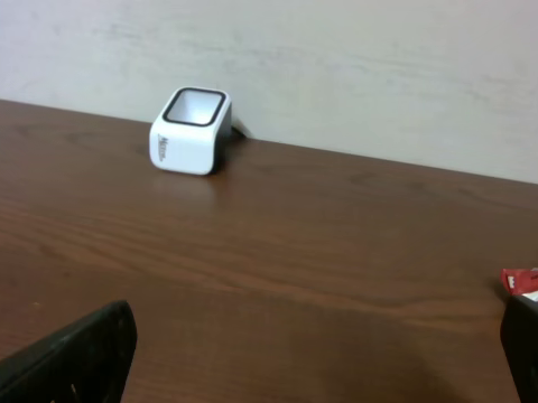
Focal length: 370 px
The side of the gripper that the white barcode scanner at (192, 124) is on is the left.
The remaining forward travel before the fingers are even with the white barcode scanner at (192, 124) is 40 centimeters.
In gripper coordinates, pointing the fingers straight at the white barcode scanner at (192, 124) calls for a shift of 16 centimeters left and 4 centimeters down.
